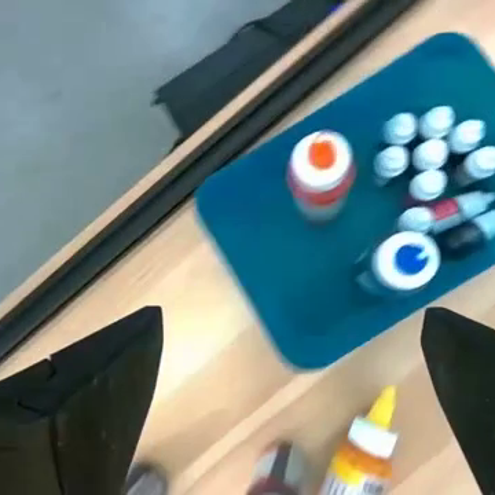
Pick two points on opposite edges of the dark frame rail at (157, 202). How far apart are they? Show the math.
Real size: about 2.4 cm
Edges: (146, 189), (168, 215)
Size in pixels = sqrt((168 - 146)^2 + (215 - 189)^2) = 34 px
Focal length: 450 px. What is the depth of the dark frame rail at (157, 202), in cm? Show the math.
Distance from the camera = focal length * real size / size in pixels = 450 * 2.4 / 34 = 31.8 cm
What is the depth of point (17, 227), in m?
1.237
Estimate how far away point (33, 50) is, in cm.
127.6
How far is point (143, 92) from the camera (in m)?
1.221
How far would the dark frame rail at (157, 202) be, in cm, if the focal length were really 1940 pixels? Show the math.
Distance from the camera = focal length * real size / size in pixels = 1940 * 2.4 / 34 = 136.9 cm
